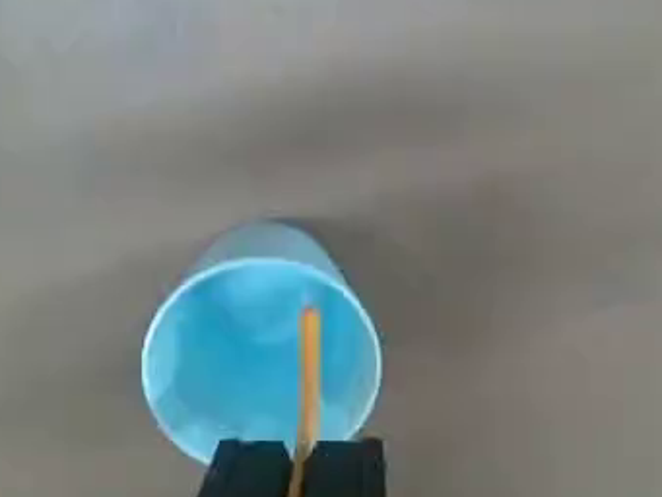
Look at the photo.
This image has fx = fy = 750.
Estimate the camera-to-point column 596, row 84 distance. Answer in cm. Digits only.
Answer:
30.4
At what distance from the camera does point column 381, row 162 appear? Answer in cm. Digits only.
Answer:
30.7
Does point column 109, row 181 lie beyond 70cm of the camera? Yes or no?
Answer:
no
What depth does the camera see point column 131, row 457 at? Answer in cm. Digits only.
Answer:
33.9
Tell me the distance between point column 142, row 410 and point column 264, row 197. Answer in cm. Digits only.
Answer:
11.1
